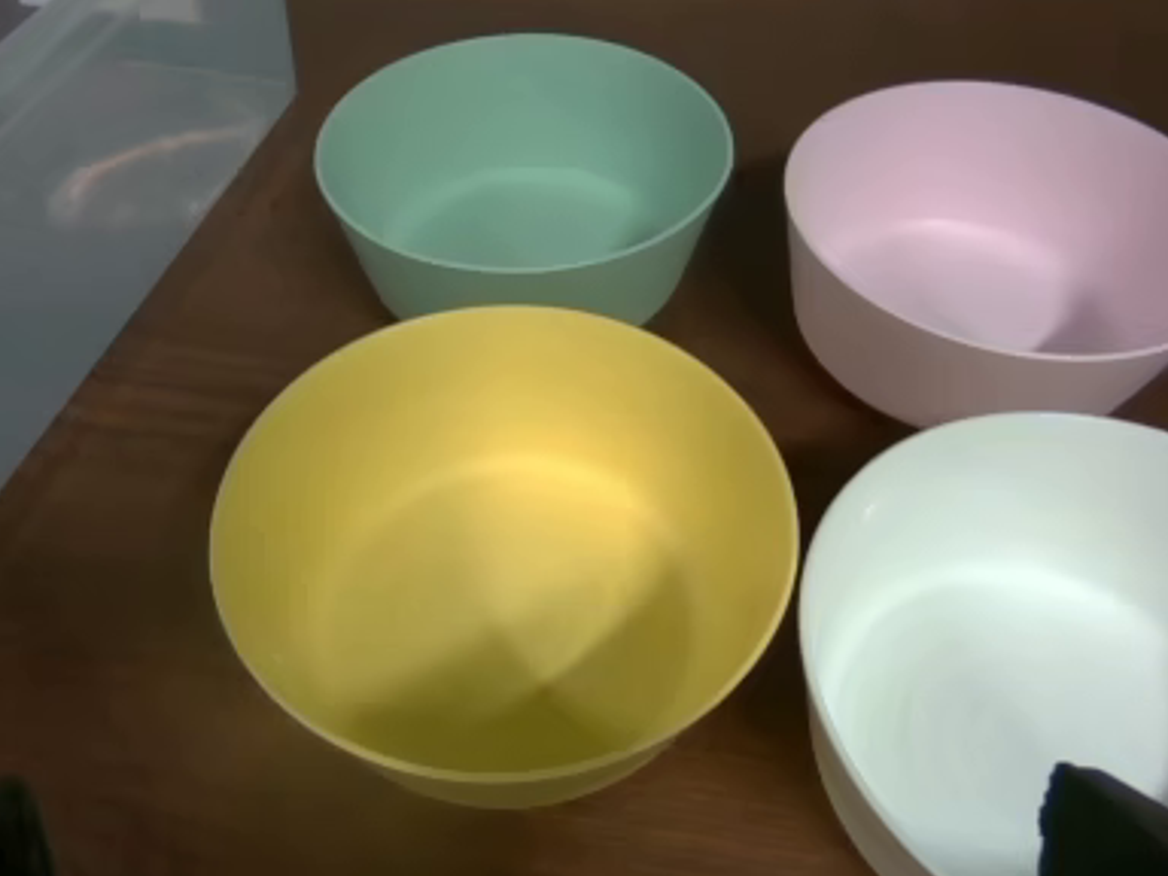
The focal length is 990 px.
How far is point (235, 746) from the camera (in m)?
0.23
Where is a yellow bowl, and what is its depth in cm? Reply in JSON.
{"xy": [506, 521], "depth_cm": 26.0}
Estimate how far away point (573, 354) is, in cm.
24.5
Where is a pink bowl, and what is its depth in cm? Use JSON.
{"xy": [1026, 247], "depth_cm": 31.3}
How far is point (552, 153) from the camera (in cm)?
35.0
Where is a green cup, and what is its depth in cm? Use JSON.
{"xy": [524, 150], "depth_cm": 34.9}
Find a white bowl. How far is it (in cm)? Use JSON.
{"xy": [1087, 597], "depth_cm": 23.7}
